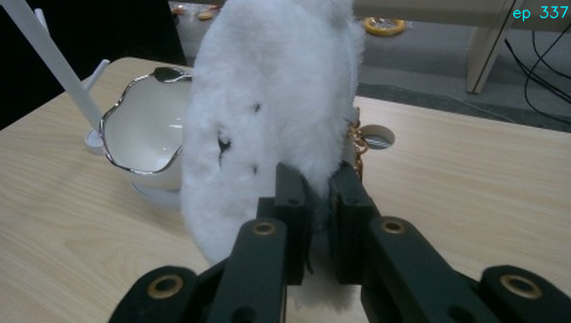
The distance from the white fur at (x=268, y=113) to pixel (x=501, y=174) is 12.8 in.
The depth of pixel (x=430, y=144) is 14.4 in.
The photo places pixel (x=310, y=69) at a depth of 3.7 in.
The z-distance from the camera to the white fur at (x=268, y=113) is 4.4 in.
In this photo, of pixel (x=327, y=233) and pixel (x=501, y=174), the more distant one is pixel (x=501, y=174).
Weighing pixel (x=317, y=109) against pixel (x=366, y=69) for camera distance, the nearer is pixel (x=317, y=109).
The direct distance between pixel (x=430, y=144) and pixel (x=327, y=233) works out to 12.7 in.
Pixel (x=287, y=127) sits 4.0 in from the camera.
